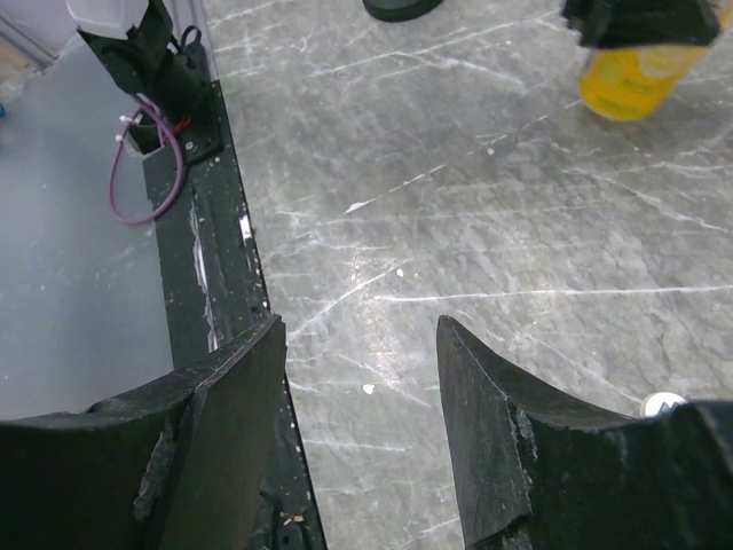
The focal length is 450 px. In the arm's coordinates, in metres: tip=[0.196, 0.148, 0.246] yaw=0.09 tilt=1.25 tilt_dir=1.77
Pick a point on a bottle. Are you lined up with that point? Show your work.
Bottle: pixel (624, 85)
Spot straight below the gripper: (465, 395)
Offset right in the image ≈ 0.143 m
Offset up in the image ≈ 0.216 m
Image right, in the arm's axes = (cos(yaw), sin(yaw)) = (cos(0.09), sin(0.09)) = (0.996, 0.090)
Image up, in the arm's axes = (-sin(yaw), cos(yaw)) = (-0.090, 0.996)
Move = offset right × image right + offset up × image up = 0.143 × (0.996, 0.090) + 0.216 × (-0.090, 0.996) = (0.123, 0.228) m
New position = tip + move = (0.196, 0.148) + (0.123, 0.228) = (0.319, 0.376) m
Length of the move = √(0.123² + 0.228²) = 0.259 m
Lined up (within 0.02 m)? 0.259 ≥ 0.02, so no
